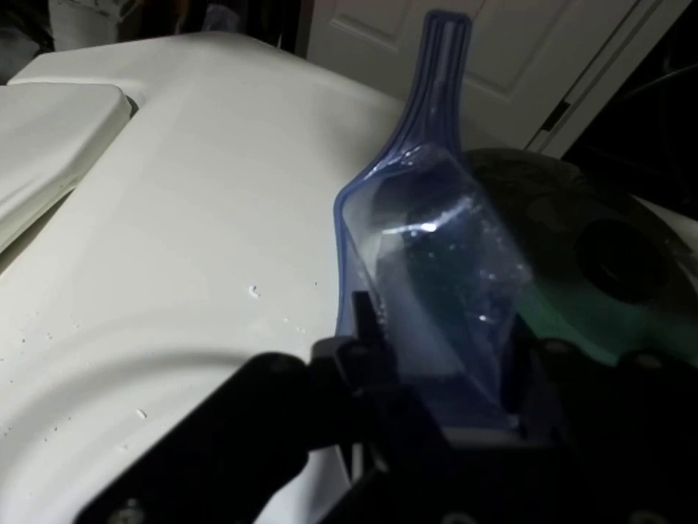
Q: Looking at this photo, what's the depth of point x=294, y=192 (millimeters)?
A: It's roughly 298 mm from the lens.
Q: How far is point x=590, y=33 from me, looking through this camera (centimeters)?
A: Roughly 154.8 cm from the viewpoint.
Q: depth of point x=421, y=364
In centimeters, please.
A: 15.0 cm, roughly.
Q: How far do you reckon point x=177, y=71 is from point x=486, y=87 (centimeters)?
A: Estimated: 150.3 cm.
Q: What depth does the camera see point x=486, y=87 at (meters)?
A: 1.679 m or so.
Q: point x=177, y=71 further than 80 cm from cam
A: no
